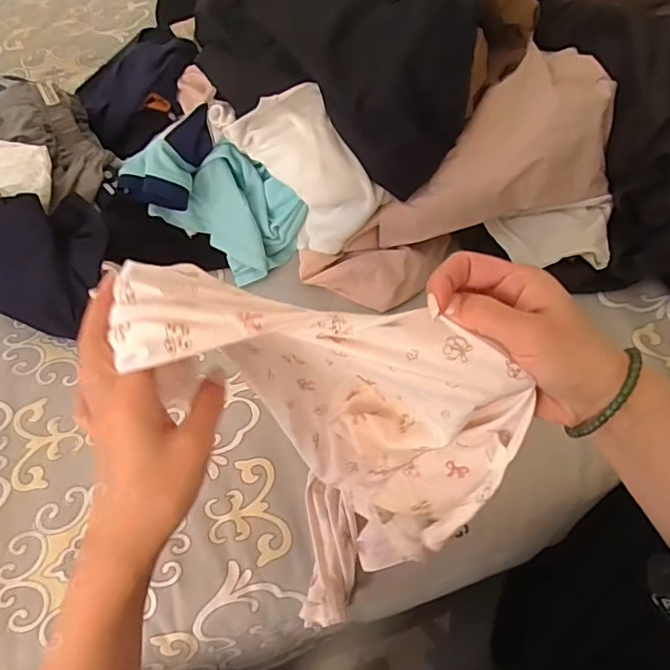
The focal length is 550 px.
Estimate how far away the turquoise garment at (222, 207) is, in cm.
69.0
